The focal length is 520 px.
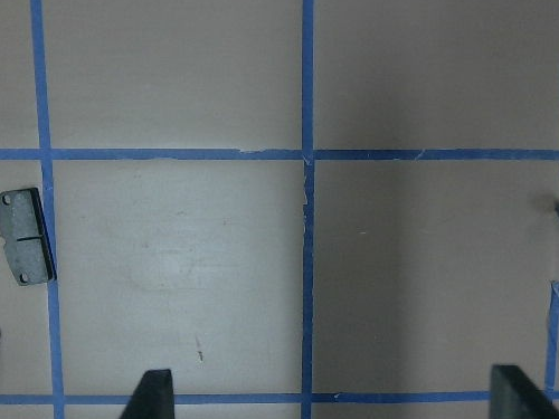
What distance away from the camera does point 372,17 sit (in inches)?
17.82

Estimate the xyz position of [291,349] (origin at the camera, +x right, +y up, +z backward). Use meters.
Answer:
(0.011, -0.135, -0.506)

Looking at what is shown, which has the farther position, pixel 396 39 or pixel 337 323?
pixel 337 323

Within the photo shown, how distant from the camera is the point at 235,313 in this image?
0.500 metres

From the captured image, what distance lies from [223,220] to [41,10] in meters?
0.244

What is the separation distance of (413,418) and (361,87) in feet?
1.076

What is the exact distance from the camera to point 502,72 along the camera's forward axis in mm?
462

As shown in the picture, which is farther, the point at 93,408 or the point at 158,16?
the point at 93,408

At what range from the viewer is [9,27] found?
0.453m

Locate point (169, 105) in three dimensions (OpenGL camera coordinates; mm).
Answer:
(-99, 94, -465)

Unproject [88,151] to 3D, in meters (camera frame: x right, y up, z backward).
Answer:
(-0.173, 0.053, -0.473)

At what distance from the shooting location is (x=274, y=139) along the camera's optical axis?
0.471 meters

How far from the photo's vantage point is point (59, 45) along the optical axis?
456 mm

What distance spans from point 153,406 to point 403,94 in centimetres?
39.6

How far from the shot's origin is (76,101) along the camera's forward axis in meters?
0.465

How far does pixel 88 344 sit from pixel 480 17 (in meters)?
0.474

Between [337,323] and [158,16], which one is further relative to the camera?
[337,323]

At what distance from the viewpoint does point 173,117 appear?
46.7 centimetres

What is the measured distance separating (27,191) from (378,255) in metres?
0.328

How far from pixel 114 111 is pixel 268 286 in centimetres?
21.5

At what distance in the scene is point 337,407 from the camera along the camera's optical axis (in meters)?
0.517
